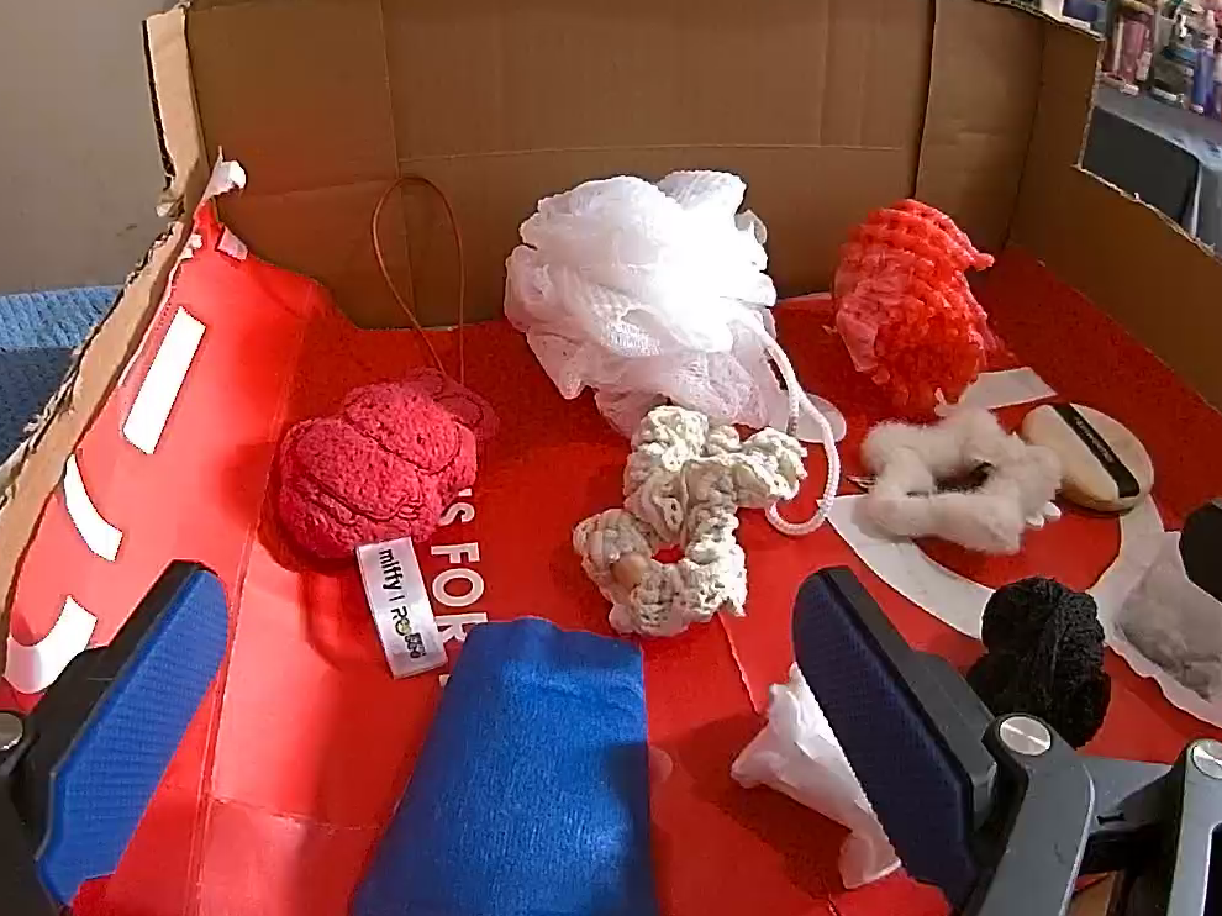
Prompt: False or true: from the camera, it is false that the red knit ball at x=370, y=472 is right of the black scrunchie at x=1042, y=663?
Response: true

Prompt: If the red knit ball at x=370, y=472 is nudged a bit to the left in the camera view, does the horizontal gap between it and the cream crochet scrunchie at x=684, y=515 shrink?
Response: no

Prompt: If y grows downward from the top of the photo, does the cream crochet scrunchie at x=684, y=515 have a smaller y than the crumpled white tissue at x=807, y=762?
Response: yes

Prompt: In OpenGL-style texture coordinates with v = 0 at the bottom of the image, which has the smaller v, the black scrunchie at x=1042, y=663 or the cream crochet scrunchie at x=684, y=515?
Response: the black scrunchie

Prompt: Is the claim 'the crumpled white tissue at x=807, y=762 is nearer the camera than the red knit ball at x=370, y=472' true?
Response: yes

